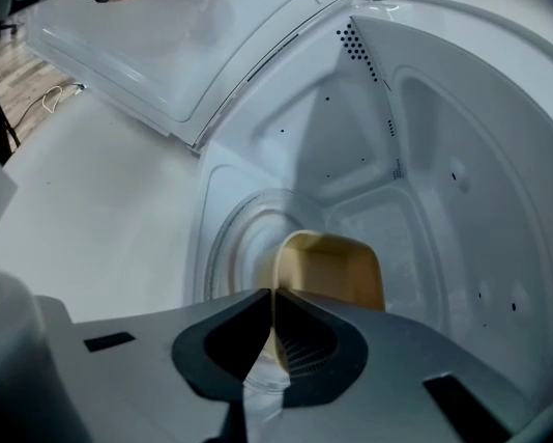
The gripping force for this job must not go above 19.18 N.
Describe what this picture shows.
A gripper with black fingertips holds a tan container inside a white, open microwave-like appliance with a clear glass plate at the bottom.
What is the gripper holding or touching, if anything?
A tan container
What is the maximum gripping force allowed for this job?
The maximum gripping force allowed is 19.18 N.
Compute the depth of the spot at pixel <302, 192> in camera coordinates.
About 27.6 centimeters.
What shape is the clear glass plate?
The clear glass plate is round.
